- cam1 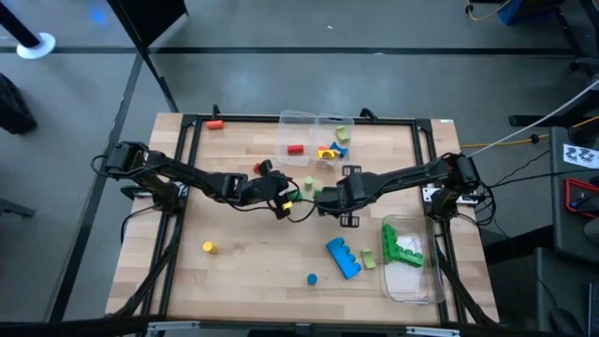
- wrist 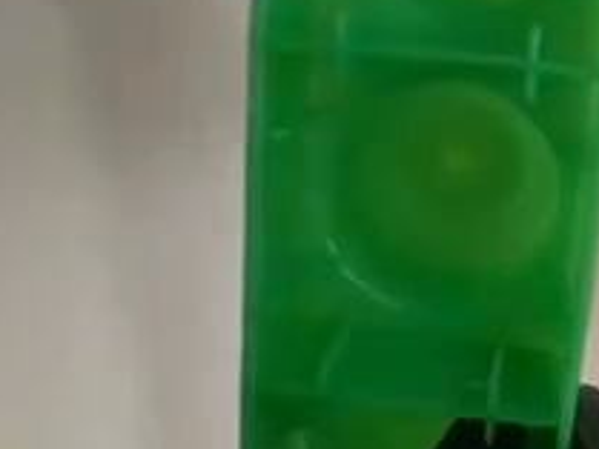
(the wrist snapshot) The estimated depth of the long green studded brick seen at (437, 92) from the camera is 86 mm.
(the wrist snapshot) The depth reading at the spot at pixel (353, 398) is 92 mm.
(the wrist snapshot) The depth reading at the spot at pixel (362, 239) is 90 mm.
